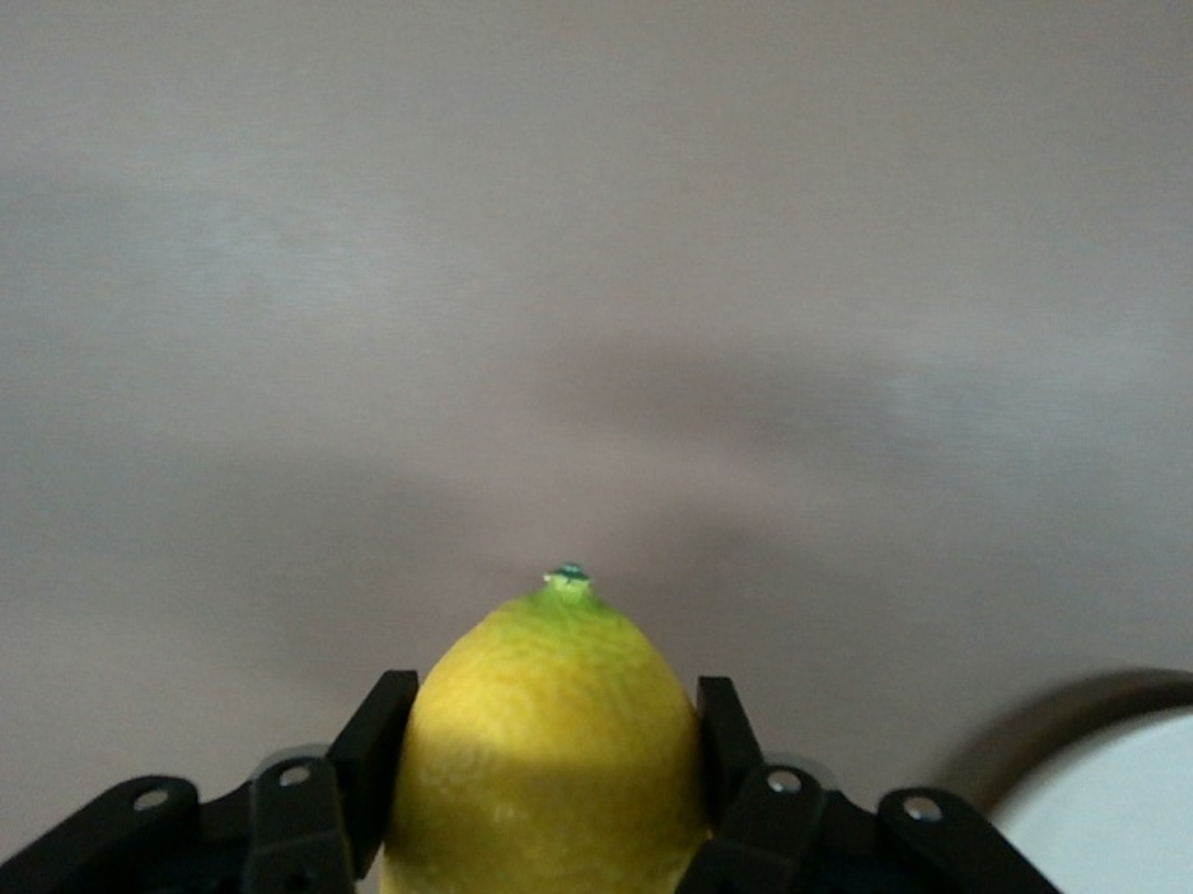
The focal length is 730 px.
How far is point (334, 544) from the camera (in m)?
0.26
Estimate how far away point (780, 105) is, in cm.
23.8
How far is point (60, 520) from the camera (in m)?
0.25
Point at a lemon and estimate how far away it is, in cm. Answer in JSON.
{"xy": [548, 768], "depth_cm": 11.3}
